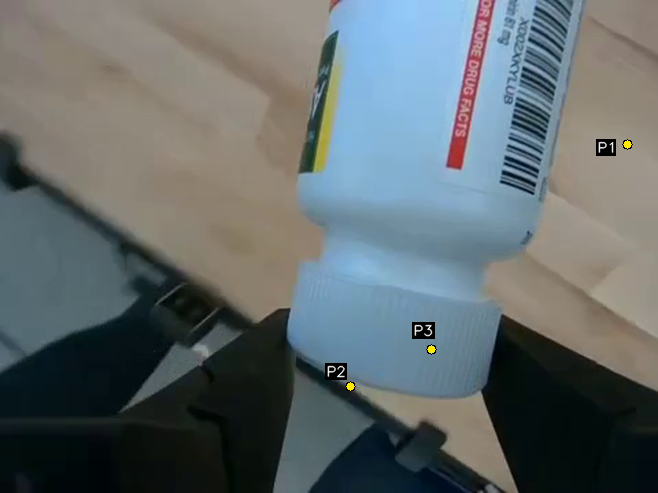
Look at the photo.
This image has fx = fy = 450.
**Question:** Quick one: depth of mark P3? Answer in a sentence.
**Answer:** That's 8.1 centimetres.

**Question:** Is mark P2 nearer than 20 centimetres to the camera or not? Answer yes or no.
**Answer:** no

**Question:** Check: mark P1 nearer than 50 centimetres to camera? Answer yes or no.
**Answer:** yes

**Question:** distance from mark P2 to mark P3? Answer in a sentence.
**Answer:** The distance is about 35.0 centimetres.

